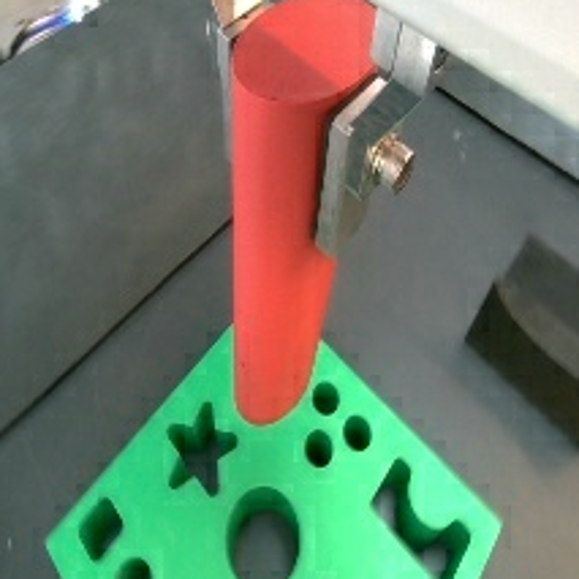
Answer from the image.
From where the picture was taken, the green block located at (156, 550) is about 11.5 inches away.
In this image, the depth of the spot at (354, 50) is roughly 5.1 inches.
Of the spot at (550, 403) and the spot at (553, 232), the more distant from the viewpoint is the spot at (553, 232).
